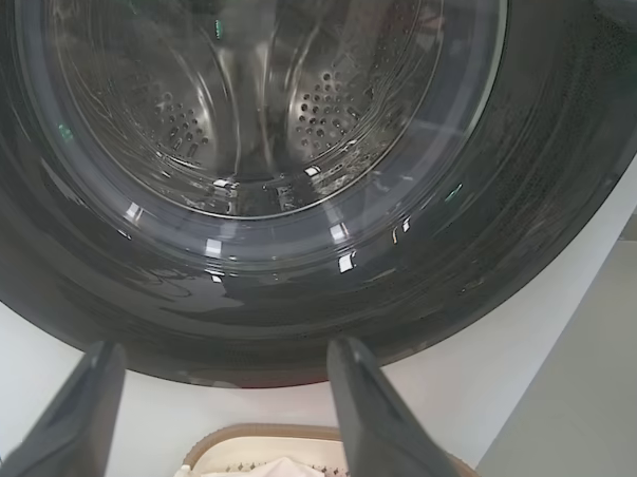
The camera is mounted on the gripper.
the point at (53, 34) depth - 0.30 m.
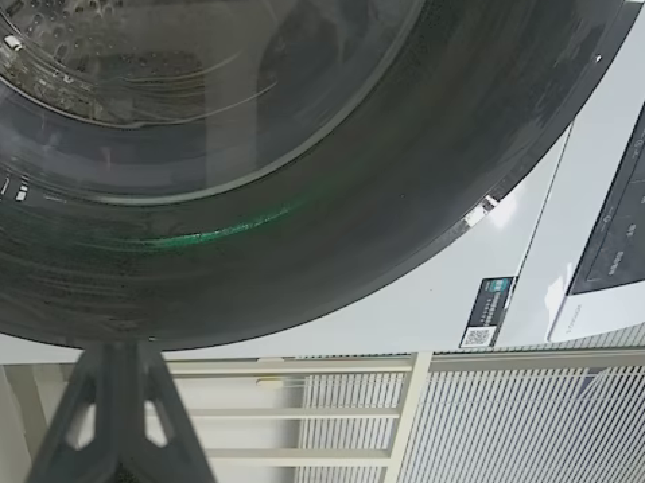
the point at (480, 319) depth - 0.52 m.
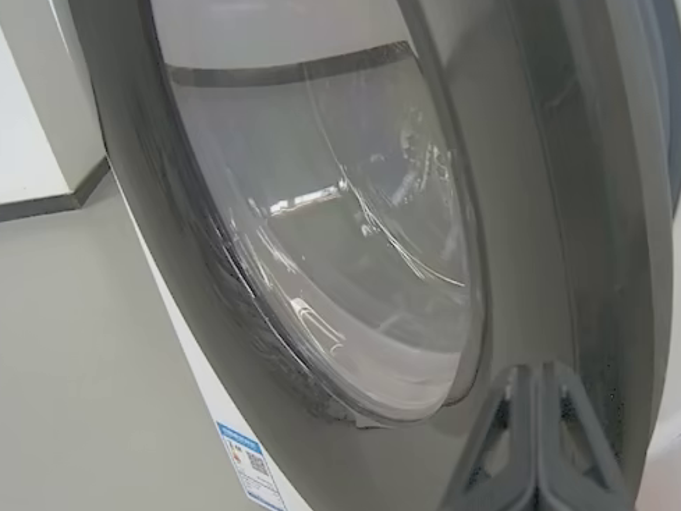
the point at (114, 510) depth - 0.82 m.
